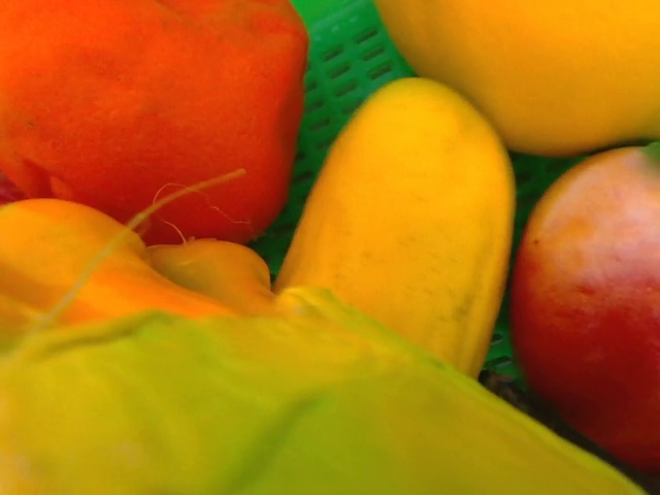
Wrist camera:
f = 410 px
Operator: If you flipped this picture across its horizontal axis, on which side of the red fruit seen at <585, 284> would the yellow fruit seen at <406, 224> be: left or right? Return JSON.
Robot: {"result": "left"}
Operator: Suppose the yellow fruit seen at <406, 224> got nudged directly toward the red fruit seen at <585, 284>. Would it move to the right or left in the image? Return JSON.
Robot: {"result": "right"}
